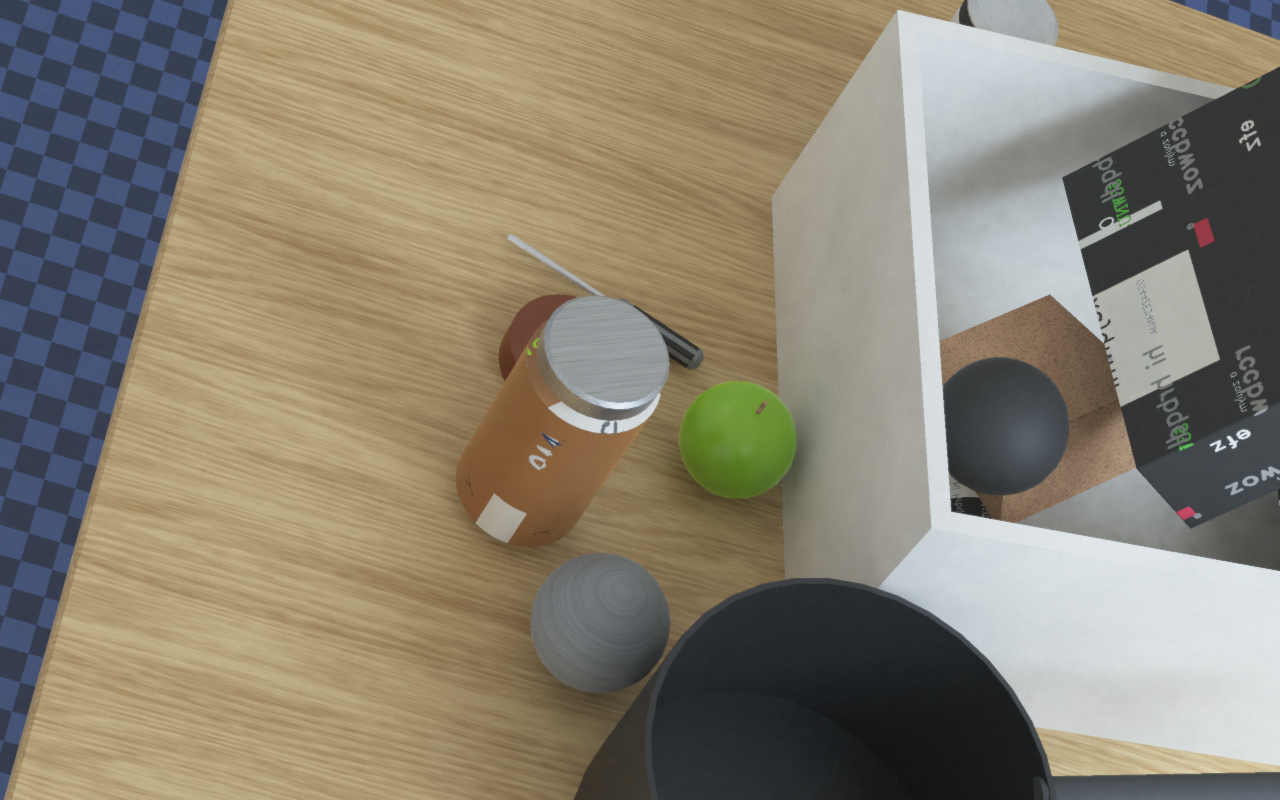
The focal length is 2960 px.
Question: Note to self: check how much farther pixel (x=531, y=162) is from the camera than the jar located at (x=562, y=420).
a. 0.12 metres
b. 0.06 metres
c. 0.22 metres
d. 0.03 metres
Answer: c

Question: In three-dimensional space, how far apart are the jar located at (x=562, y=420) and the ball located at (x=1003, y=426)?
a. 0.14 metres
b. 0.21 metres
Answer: b

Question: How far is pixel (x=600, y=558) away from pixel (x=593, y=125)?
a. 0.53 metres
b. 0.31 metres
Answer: b

